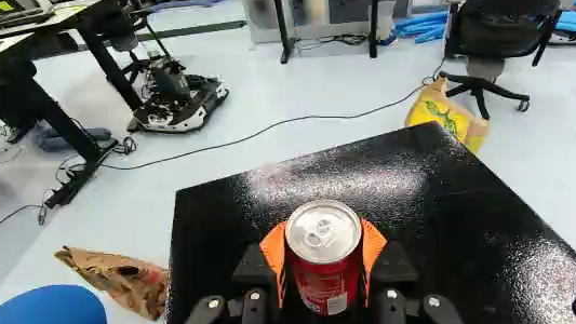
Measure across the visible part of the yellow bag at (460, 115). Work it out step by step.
True size ≈ 42.3 cm
Endpoints: (417, 98), (488, 126)
Apparent size = √((488 − 417)² + (126 − 98)²) = 76 px
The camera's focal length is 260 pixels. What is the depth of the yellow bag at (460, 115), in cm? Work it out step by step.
Distance from the camera = focal length × true size / apparent size = 260 × 42.3 / 76 = 144.7 cm
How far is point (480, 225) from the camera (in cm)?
32.6
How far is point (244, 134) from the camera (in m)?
1.821
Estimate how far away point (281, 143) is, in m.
1.731
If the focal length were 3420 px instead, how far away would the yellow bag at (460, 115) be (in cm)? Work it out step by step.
Distance from the camera = focal length × true size / apparent size = 3420 × 42.3 / 76 = 1903.5 cm
